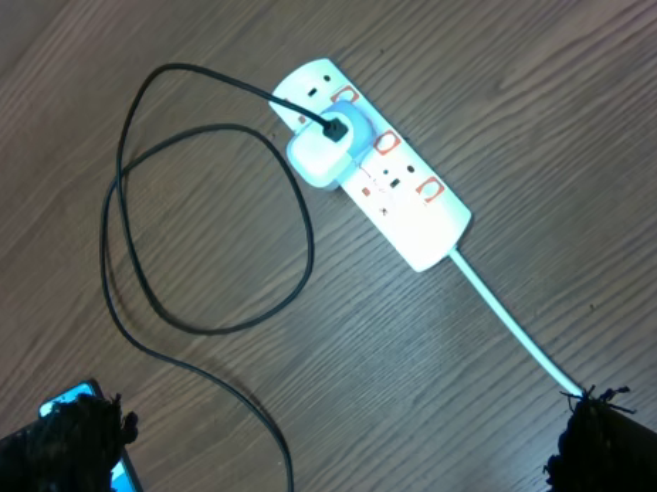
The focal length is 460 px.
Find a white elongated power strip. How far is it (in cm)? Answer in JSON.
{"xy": [417, 213], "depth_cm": 37.5}
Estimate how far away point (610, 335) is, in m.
0.364
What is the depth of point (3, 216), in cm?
51.3
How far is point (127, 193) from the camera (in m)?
0.474
